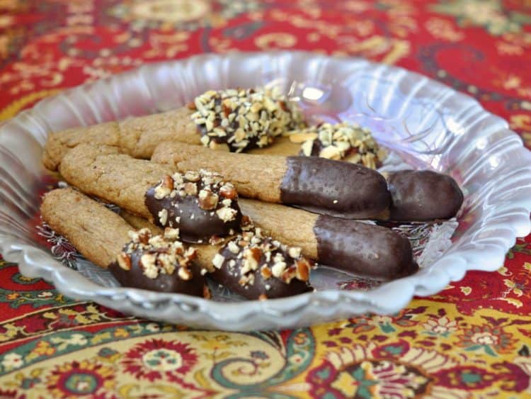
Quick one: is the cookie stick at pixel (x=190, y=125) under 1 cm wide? Nope
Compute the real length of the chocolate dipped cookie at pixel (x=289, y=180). About 10.0 cm
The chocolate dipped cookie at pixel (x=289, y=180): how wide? About 2.0 cm
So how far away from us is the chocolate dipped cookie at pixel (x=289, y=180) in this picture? About 42.9 cm
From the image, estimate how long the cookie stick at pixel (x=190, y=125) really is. About 11.5 cm
